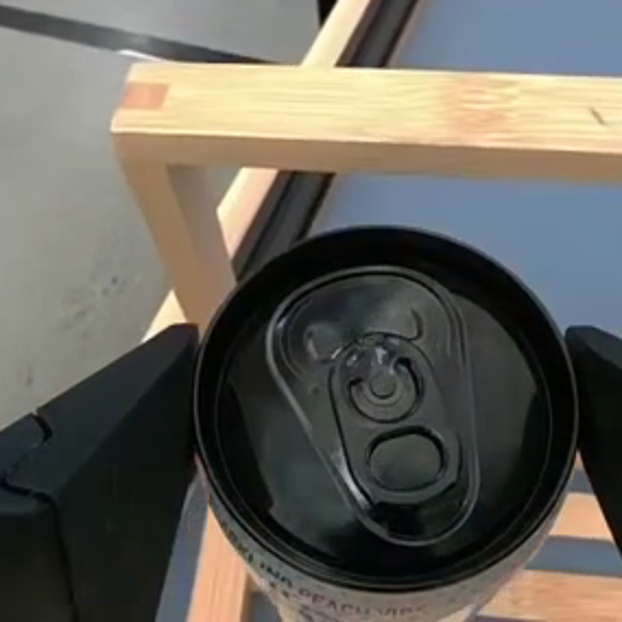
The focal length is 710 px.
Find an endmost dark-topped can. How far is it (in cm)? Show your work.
Position in the image: (387, 400)
Opposite edges: (197, 424), (577, 424)
Apparent span = 577 - 197 = 380 px
Physical span ≈ 5.1 cm
Depth = focal length · physical span / apparent span = 710 · 5.1 / 380 = 9.5 cm
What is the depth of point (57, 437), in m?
0.070
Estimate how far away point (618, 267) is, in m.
0.352
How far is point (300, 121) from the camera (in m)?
0.131
